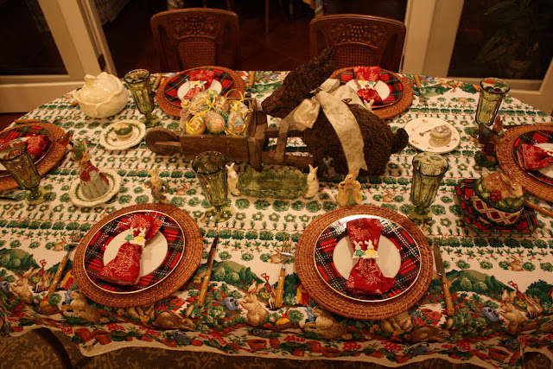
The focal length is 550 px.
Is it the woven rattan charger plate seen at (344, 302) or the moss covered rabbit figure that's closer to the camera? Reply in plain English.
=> The woven rattan charger plate, it seems.
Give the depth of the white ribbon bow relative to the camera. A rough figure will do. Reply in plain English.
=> The white ribbon bow sits about 1.5 meters away.
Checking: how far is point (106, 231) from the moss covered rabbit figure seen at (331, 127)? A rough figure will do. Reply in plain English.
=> The distance is about 0.7 meters.
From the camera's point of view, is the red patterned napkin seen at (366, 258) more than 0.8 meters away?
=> yes
